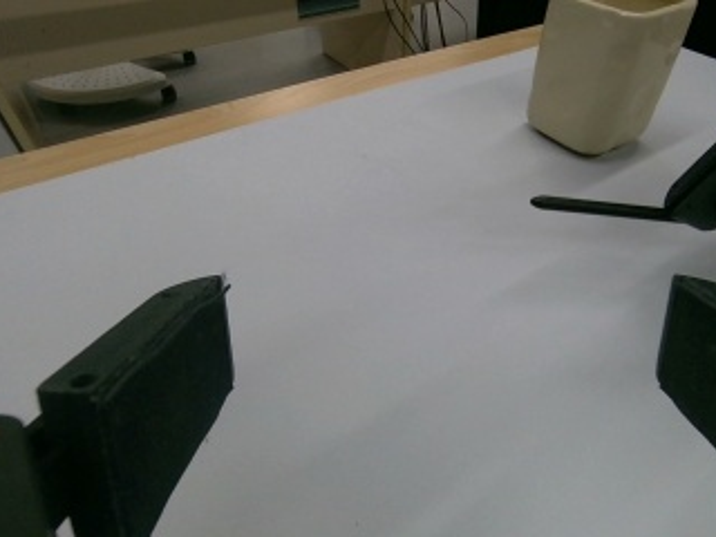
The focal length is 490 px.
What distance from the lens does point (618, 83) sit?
0.325 meters

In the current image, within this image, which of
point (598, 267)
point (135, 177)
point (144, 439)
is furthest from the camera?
point (135, 177)

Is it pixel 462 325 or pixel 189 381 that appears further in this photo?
pixel 462 325

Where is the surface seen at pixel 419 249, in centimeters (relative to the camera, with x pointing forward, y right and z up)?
(30.3, 3.9, 1.2)

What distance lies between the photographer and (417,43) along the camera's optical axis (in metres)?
1.730

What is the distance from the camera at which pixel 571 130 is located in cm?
36.5

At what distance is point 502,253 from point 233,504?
200mm

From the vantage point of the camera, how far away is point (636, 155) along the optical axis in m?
0.374

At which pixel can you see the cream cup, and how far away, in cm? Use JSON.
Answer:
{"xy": [605, 68], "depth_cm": 32.2}

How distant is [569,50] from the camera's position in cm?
33.8

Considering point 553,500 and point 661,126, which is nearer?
point 553,500

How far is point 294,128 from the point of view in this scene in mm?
418

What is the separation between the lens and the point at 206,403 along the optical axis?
3.42 inches

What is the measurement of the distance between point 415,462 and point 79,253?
23.9 cm

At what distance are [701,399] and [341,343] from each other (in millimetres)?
186

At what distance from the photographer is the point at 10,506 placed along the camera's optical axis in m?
0.051

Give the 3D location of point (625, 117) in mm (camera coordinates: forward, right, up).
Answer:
(349, 201, 114)

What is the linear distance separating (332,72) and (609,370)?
194.7cm
